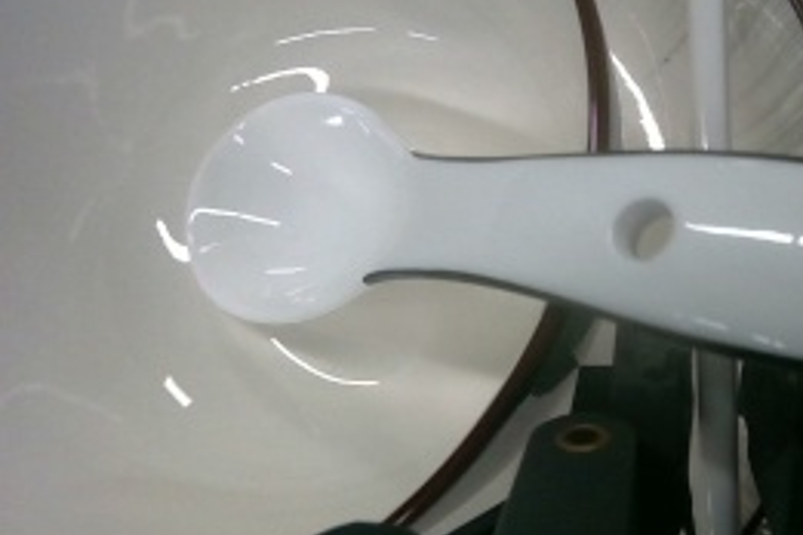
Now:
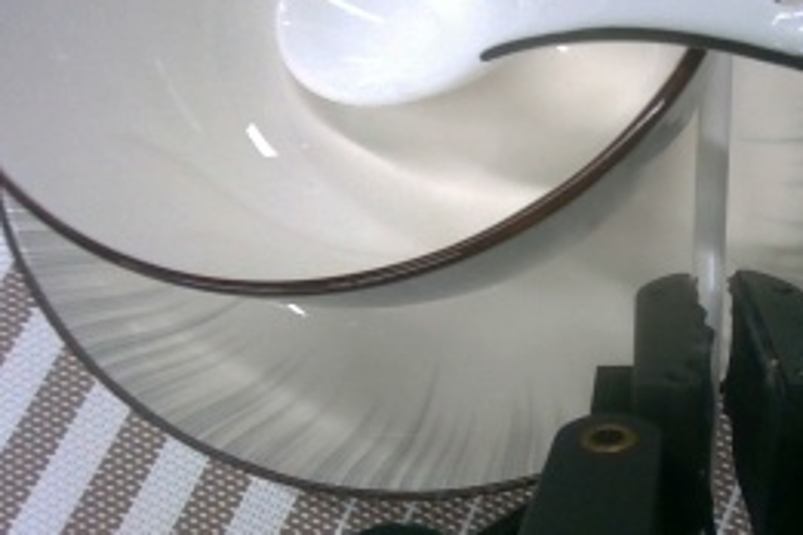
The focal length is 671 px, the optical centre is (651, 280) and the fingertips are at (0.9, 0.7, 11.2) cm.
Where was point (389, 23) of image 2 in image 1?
[292, 225]
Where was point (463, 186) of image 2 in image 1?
[406, 382]
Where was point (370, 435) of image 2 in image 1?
out of view
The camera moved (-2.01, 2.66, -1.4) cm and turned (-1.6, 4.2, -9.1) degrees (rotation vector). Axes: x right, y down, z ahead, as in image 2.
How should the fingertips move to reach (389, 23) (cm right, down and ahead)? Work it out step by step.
Match in image 1: (292, 225)
Lens distortion: small
Without the rotation = (292, 225) rotated by (1.6, -4.2, 9.1) degrees = (240, 141)
Shift in x = 240 - 389 = -149 px
Pixels from centre = 240 - 651 = -411 px
Depth = (focal length * move right - pixels from centre * move ahead) / shift = (671 * (-2.01) - (-411) * (-1.4)) / (-149) = (-1348.71 - 575.4) / (-149) = -1924.11 / (-149) = 12.9 cm
Right of the camera = (x - centre x) * depth / focal length = (389 - 651) * 12.9 / 671 = -5.0 cm
Down from the camera = (y - centre y) * depth / focal length = (23 - 280) * 12.9 / 671 = -4.9 cm
Offset = (right, down, depth) - fingertips = (-5.0, -4.9, 12.9) - (0.9, 0.7, 11.2) = (-5.9, -5.6, 1.7) cm
Between the fingers? no
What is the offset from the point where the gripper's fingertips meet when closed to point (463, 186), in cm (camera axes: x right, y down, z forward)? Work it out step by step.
Match in image 1: (406, 382)
Lens distortion: small
Without the rotation = (406, 382) rotated by (1.6, -4.2, 9.1) degrees = (338, 321)
Shift in y = 321 - 186 = 135 px
Pixels from centre = 321 - 280 = 41 px
Depth = (focal length * move down - pixels from centre * move ahead) / shift = (671 * 2.66 - 41 * (-1.4)) / 135 = (1784.86 - (-57.4)) / 135 = 1842.26 / 135 = 13.6 cm
Right of the camera = (x - centre x) * depth / focal length = (463 - 651) * 13.6 / 671 = -3.8 cm
Down from the camera = (y - centre y) * depth / focal length = (186 - 280) * 13.6 / 671 = -1.9 cm
Offset = (right, down, depth) - fingertips = (-3.8, -1.9, 13.6) - (0.9, 0.7, 11.2) = (-4.7, -2.6, 2.4) cm
Between the fingers? no
